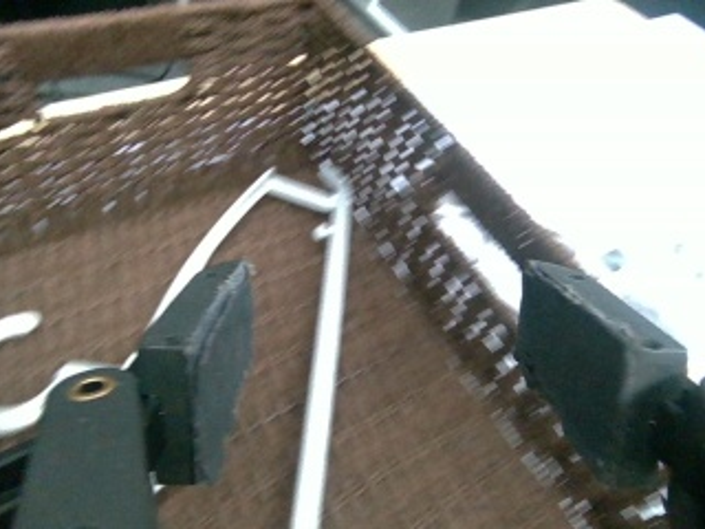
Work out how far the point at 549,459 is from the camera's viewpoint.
Roughly 24.7 centimeters
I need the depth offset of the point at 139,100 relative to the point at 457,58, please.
Roughly -24.1 centimeters
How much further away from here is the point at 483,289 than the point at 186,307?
Roughly 16.5 centimeters
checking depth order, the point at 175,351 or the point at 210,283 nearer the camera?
The point at 175,351
